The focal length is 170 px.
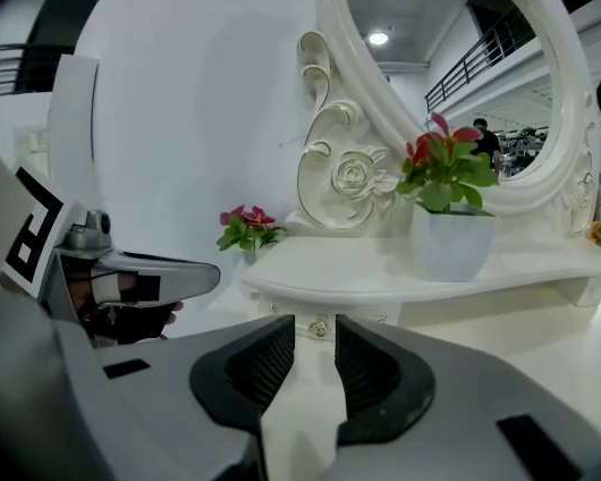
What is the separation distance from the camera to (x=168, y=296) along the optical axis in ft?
0.36

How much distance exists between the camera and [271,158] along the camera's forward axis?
0.28 m

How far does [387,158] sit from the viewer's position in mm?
197

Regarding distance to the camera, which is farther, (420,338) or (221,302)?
(221,302)

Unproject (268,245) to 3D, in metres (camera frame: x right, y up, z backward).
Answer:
(-0.051, -0.008, -0.272)

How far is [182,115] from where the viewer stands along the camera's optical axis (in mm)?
293

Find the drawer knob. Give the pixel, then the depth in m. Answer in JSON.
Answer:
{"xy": [316, 329], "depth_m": 0.189}

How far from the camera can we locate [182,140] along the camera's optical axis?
316mm

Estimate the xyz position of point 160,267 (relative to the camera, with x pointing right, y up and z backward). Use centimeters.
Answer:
(-10.2, -2.0, -10.8)

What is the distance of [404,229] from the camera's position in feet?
0.76

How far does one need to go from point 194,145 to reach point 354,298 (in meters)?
0.41

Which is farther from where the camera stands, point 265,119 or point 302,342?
point 265,119

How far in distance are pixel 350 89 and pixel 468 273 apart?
25.2 cm

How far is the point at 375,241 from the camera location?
235 mm

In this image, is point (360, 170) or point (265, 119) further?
point (265, 119)

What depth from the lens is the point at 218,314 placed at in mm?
260

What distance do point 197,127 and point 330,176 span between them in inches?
12.12

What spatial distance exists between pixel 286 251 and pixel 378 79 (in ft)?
0.85
